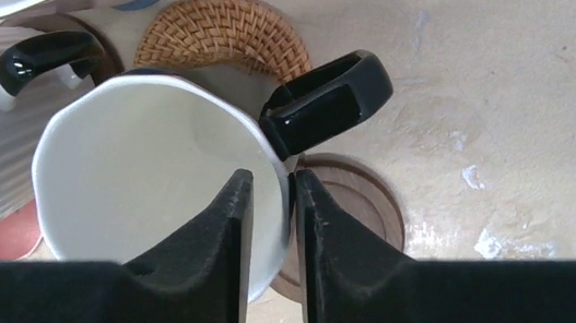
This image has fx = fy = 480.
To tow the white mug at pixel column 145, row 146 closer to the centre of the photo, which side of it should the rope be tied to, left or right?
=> right
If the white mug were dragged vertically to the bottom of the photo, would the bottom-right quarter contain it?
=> no
